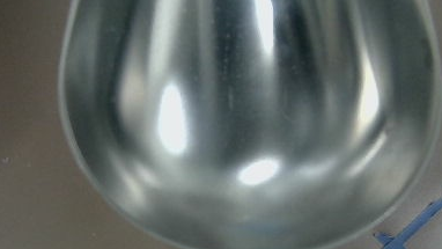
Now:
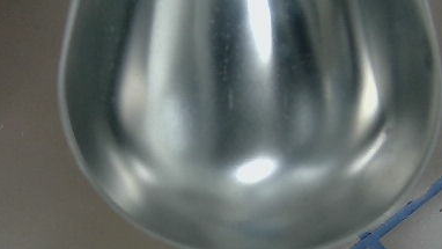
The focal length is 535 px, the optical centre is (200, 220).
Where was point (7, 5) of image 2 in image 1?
[5, 34]
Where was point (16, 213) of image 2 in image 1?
[28, 247]
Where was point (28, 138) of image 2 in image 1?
[35, 168]
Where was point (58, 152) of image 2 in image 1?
[66, 180]
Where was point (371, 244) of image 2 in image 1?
out of view
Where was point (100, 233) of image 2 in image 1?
out of view
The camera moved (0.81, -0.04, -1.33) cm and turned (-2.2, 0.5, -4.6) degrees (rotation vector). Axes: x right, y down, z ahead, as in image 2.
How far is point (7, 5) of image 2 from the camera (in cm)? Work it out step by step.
Same point in image 1: (5, 34)
Lens distortion: small
Without the rotation = (5, 34) rotated by (2.2, -0.5, 4.6) degrees = (13, -6)
Shift in y = -6 - 5 = -11 px
Pixels from centre = -6 - 220 = -226 px
Depth = (focal length * move down - pixels from centre * move ahead) / shift = (535 * (-0.04) - (-226) * (-1.33)) / (-11) = (-21.4 - 300.58) / (-11) = -321.98 / (-11) = 29.3 cm
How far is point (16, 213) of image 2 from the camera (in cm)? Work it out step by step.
Same point in image 1: (28, 247)
Lens distortion: small
Without the rotation = (28, 247) rotated by (2.2, -0.5, 4.6) degrees = (22, 212)
Shift in x = 22 - 16 = 6 px, too small to triangulate
Depth by eye ≈ 36.6 cm
